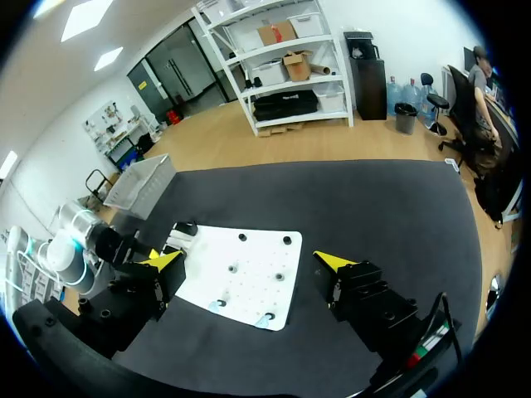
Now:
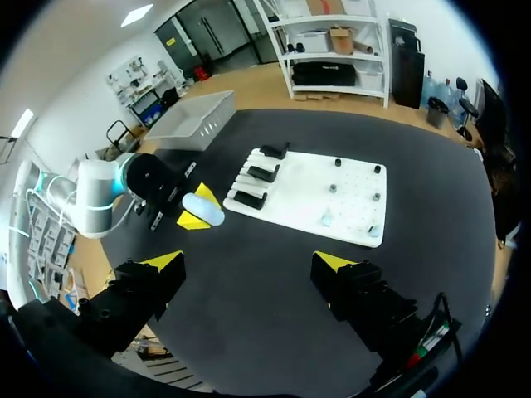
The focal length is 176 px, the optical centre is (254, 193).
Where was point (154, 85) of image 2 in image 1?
[129, 132]
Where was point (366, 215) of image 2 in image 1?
[266, 297]
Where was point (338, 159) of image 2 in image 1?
[243, 233]
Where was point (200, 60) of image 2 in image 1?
[171, 103]
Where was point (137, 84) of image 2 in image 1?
[113, 131]
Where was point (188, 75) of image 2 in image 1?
[161, 118]
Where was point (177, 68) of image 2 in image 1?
[149, 112]
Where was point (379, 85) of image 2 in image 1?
[341, 105]
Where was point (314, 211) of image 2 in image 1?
[214, 291]
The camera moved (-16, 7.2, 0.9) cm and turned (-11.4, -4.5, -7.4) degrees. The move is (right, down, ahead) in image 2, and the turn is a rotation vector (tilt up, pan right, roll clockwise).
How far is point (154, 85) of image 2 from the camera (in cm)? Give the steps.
Same point in image 1: (129, 132)
Lens distortion: too large to triangulate
Depth by eye ~ 333.0 cm
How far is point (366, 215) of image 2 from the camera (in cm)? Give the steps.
Same point in image 1: (266, 297)
Lens distortion: too large to triangulate
Depth by eye ~ 23.8 cm
